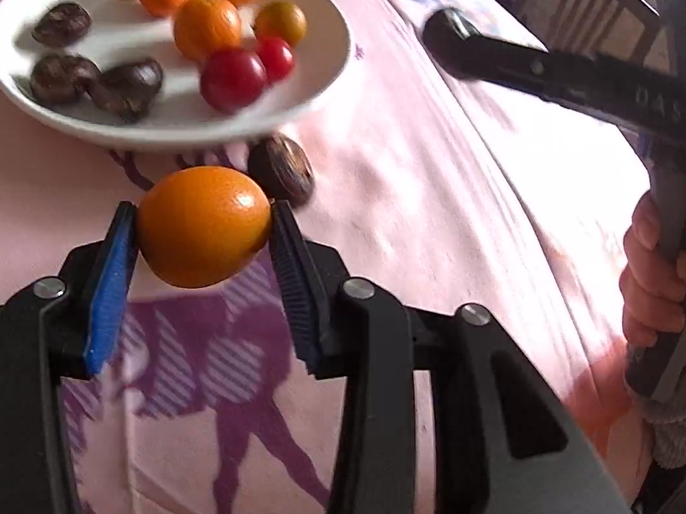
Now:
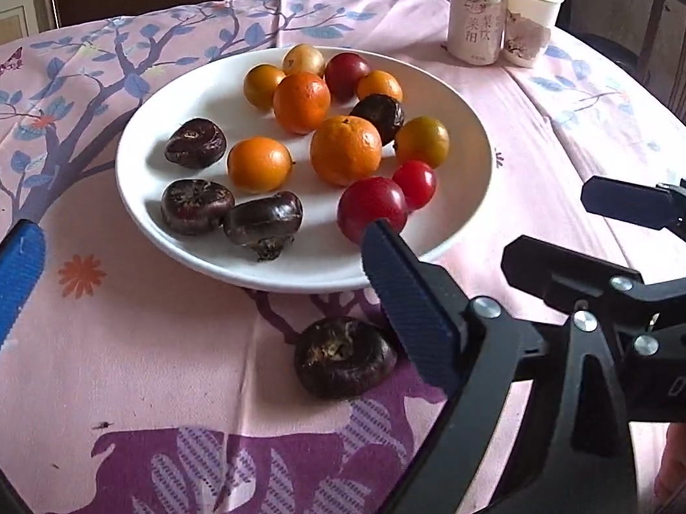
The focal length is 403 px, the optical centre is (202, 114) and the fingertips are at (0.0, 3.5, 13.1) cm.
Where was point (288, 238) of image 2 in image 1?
[150, 101]
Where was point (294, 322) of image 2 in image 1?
[157, 180]
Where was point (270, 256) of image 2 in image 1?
[134, 119]
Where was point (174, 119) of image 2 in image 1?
[42, 3]
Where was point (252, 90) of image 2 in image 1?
out of view
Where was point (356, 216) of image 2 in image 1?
[216, 81]
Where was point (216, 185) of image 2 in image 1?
[82, 58]
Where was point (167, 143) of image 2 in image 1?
[34, 24]
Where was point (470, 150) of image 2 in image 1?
[328, 35]
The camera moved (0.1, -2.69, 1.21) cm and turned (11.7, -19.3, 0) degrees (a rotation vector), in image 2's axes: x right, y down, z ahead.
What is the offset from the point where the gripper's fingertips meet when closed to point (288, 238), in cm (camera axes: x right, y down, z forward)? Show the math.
Same point in image 1: (150, 101)
Lens distortion: too large to triangulate
Depth by eye ≈ 19.9 cm
Right of the camera ≈ 4.5 cm
Down from the camera ≈ 6.4 cm
Offset = (right, down, depth) - fingertips = (4.5, 6.4, 19.9) - (0.0, 3.5, 13.1) = (4.5, 2.9, 6.8) cm
If I closed now, would that point be between the fingertips? no
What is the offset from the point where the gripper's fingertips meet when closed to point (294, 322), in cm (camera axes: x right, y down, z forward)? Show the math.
Same point in image 1: (157, 180)
Lens distortion: too large to triangulate
Depth by eye ≈ 18.0 cm
Right of the camera ≈ 4.7 cm
Down from the camera ≈ 10.5 cm
Offset = (right, down, depth) - fingertips = (4.7, 10.5, 18.0) - (0.0, 3.5, 13.1) = (4.7, 7.0, 4.9) cm
If I closed now, would that point be between the fingertips? no
